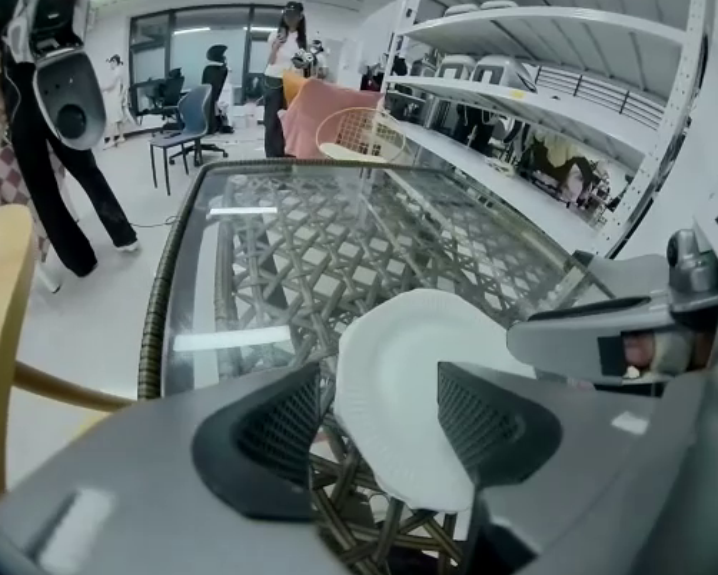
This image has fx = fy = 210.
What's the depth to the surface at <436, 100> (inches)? ~60.8in
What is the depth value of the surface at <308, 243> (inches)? ~9.1in
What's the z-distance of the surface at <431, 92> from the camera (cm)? ~132.2cm
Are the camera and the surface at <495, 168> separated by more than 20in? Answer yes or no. yes
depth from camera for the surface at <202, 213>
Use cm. ~22.5cm
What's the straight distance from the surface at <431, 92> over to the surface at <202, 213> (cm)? ~205.7cm
